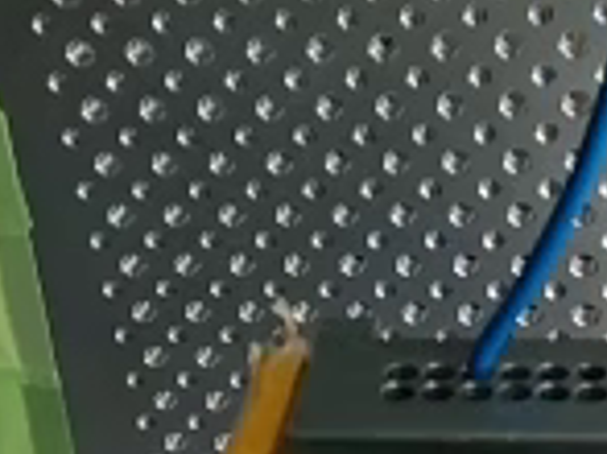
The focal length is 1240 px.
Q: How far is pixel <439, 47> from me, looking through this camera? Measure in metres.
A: The camera is 0.388 metres from pixel <439, 47>.
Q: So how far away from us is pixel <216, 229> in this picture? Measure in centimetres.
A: I'd say 44.0 centimetres.
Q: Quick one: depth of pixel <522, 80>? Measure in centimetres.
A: Estimated at 38.3 centimetres.
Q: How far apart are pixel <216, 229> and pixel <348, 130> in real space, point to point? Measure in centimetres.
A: About 6.4 centimetres apart.
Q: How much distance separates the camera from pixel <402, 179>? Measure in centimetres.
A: The depth is 41.2 centimetres.
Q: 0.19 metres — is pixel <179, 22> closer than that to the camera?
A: No.
